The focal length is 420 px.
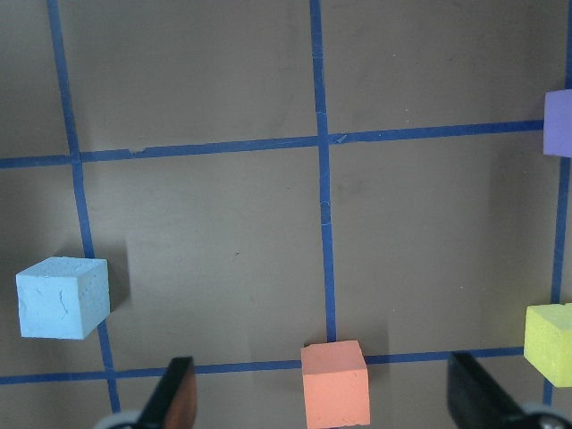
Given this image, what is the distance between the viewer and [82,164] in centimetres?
41.2

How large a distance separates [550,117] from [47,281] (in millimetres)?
486

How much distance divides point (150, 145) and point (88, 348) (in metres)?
0.234

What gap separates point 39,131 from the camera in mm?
406

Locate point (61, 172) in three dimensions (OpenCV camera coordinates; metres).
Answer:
(-0.226, -0.042, 0.414)

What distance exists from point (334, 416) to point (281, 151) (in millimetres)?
261

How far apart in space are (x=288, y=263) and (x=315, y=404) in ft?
0.451

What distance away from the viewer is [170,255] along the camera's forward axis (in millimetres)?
430

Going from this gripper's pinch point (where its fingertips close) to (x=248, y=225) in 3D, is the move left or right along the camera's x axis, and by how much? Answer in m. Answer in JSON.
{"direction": "left", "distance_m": 0.051}

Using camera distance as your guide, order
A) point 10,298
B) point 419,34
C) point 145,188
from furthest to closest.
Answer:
1. point 10,298
2. point 145,188
3. point 419,34

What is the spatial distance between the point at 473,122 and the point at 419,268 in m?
0.153

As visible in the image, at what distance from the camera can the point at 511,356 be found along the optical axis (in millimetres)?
448

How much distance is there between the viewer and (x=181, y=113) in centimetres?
40.1

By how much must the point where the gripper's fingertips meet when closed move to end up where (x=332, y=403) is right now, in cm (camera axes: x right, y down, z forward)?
(3.0, 12.2, 23.6)

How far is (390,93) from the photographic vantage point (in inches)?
15.53

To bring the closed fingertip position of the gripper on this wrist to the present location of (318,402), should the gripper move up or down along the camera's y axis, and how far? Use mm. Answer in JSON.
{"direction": "down", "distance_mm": 122}

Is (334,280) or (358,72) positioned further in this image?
(334,280)

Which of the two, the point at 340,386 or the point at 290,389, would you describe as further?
the point at 290,389

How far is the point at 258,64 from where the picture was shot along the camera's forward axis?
1.282 feet

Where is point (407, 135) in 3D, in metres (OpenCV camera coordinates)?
(0.115, -0.077, 0.402)

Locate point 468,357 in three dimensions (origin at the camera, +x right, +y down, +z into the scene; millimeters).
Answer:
(61, 48, 140)

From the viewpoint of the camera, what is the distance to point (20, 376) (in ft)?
1.514

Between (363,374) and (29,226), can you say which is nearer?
(363,374)

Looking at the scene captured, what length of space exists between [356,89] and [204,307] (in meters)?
0.269

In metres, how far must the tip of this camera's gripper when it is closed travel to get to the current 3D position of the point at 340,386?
0.258

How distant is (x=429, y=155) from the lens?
0.406 metres

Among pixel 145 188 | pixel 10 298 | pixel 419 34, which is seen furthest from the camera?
pixel 10 298
